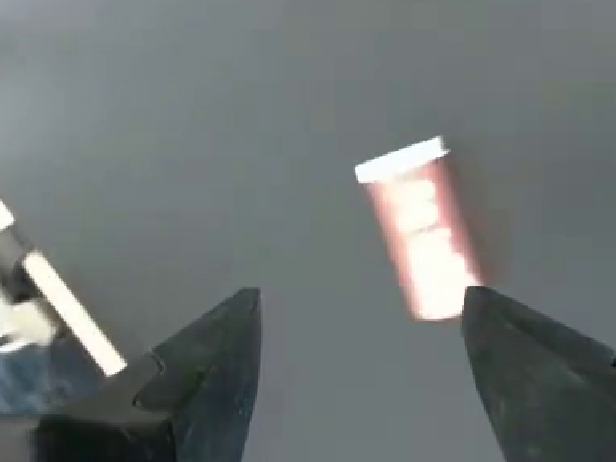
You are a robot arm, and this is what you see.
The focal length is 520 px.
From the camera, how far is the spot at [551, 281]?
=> Approx. 187 millimetres
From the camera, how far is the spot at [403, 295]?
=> Approx. 219 millimetres
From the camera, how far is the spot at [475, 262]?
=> Approx. 200 millimetres
